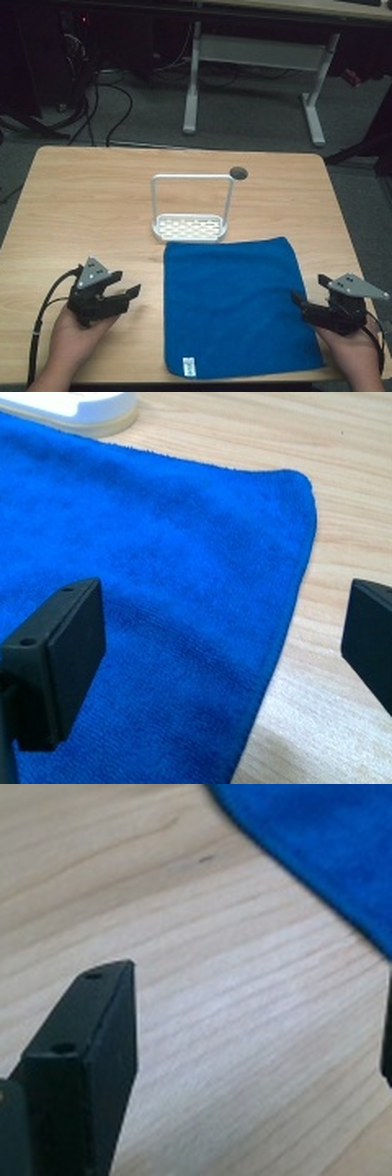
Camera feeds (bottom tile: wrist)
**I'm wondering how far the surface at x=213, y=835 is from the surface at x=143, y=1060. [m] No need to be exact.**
Roughly 0.09 m in a straight line.

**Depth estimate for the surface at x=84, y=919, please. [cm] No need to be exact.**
I'd say 16 cm.

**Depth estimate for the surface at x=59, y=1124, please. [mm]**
Maybe 75 mm.

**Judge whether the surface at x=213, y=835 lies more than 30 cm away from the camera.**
no

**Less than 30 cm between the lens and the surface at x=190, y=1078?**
yes

